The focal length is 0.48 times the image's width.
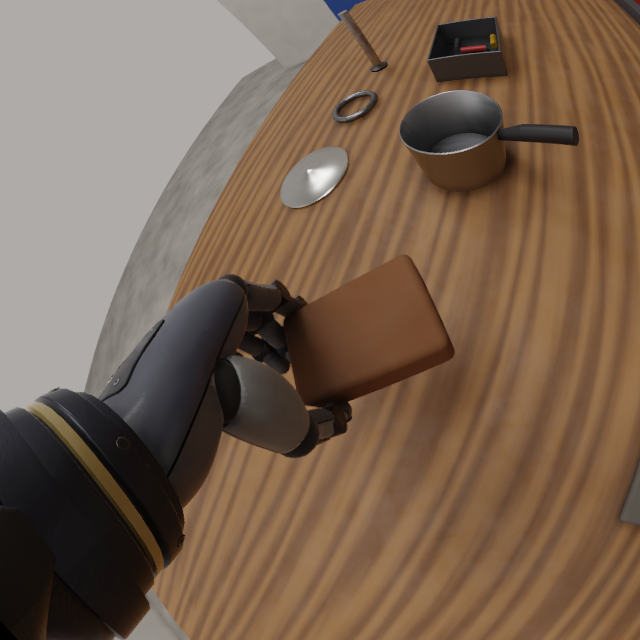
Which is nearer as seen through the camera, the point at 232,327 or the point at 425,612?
the point at 232,327

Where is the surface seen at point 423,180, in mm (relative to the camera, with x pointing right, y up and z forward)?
(160, 216, 422)

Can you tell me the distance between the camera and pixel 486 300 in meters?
0.319

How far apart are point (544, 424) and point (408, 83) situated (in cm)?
69.9

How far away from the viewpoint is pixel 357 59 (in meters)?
0.697

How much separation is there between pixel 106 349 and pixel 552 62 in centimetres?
457.4

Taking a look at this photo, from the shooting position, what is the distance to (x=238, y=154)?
283.8 cm

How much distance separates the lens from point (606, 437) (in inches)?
7.63

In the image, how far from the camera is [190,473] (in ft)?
0.227

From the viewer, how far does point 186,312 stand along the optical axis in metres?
0.104

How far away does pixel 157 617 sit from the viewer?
54.62 inches

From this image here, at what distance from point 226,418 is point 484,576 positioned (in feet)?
1.100

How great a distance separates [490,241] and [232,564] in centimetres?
62.4

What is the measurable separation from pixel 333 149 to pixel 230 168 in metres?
2.719

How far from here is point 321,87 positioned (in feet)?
2.408

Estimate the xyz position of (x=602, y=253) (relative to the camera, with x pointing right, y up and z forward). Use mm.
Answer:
(328, 77, 243)

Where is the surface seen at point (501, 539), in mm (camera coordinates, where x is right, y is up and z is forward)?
(187, -226, 219)

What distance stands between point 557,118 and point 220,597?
39.14 inches

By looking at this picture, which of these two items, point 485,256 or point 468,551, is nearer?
point 468,551

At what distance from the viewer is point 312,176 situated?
0.553 meters

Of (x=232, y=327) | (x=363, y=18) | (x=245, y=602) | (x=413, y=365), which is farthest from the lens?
(x=363, y=18)

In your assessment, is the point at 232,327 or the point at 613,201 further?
the point at 613,201

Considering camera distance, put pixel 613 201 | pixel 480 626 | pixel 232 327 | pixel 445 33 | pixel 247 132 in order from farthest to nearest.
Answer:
pixel 247 132, pixel 445 33, pixel 613 201, pixel 480 626, pixel 232 327
